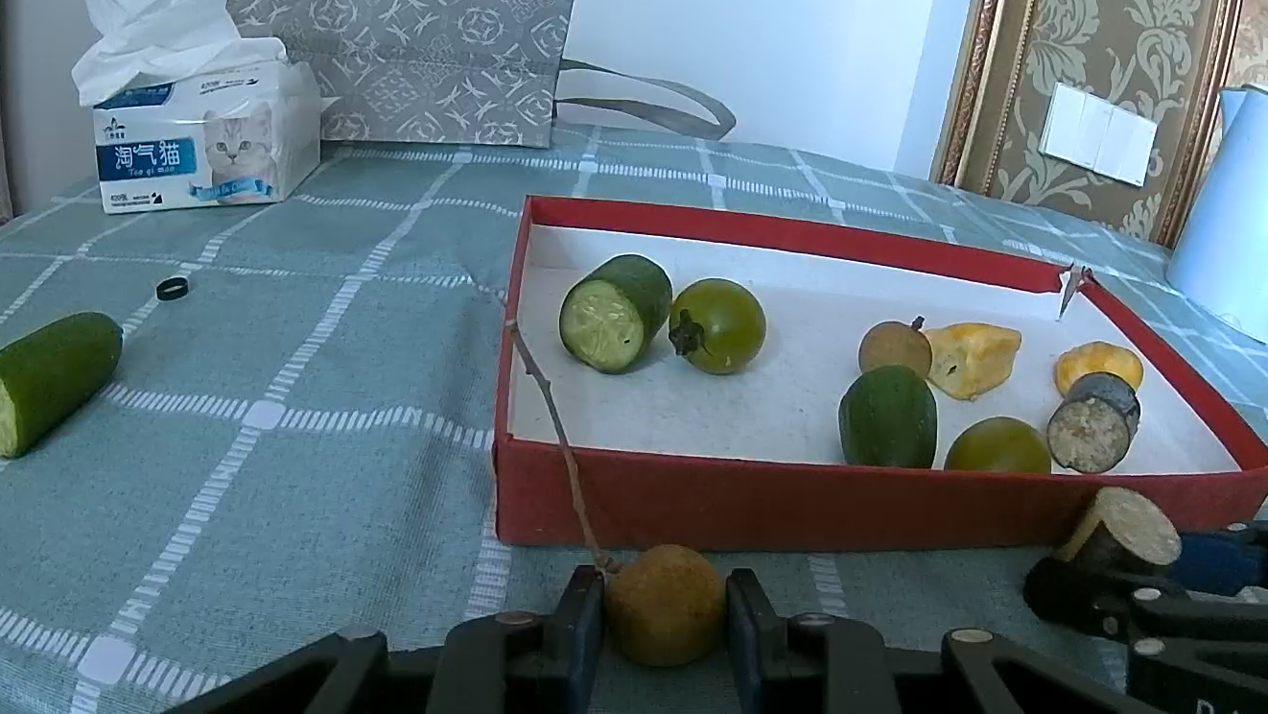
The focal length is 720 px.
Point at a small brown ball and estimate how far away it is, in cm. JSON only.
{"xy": [668, 595], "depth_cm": 14.2}
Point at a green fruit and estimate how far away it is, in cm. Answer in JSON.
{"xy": [886, 413], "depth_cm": 21.3}
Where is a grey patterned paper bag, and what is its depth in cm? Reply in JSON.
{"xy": [417, 58], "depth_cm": 44.6}
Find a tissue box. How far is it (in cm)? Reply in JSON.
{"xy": [236, 135], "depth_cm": 33.0}
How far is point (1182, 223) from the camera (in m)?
0.766
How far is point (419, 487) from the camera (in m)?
0.195
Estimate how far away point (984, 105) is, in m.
0.683
